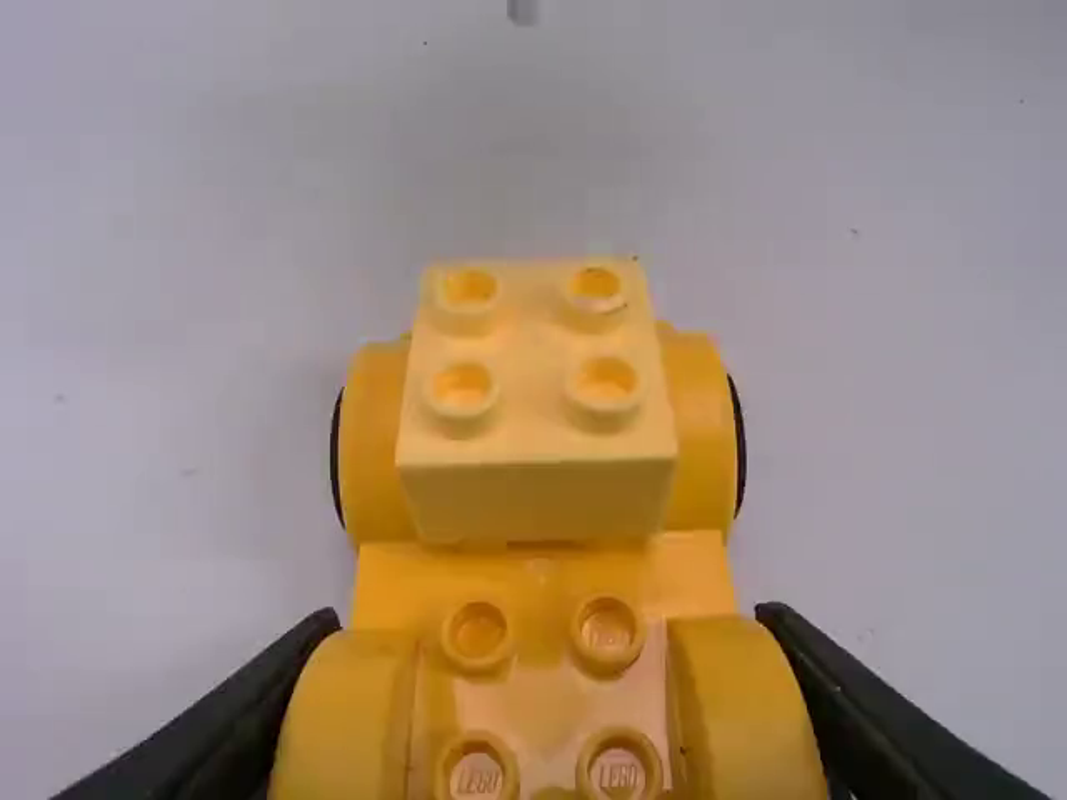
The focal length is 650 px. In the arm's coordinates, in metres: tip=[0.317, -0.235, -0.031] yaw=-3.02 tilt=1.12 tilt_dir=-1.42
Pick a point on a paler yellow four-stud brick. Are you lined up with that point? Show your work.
Paler yellow four-stud brick: at (537, 400)
Spot straight below the gripper: (551, 642)
Error right in the image ≈ 0.001 m
Error up in the image ≈ 0.017 m
Image right, in the arm's axes = (cos(yaw), sin(yaw)) = (cos(-3.02), sin(-3.02)) = (-0.993, -0.121)
Image up, in the arm's axes = (-sin(yaw), cos(yaw)) = (0.121, -0.993)
Move = error right · image right + error up · image up = 0.001 · (-0.993, -0.121) + 0.017 · (0.121, -0.993) = (0.001, -0.017) m
Goal = tip + move = (0.317, -0.235) + (0.001, -0.017) = (0.318, -0.252) m
Distance to move = √(0.001² + (-0.017)²) = 0.017 m
Lined up (within 0.02 m)? 0.017 < 0.02, so yes
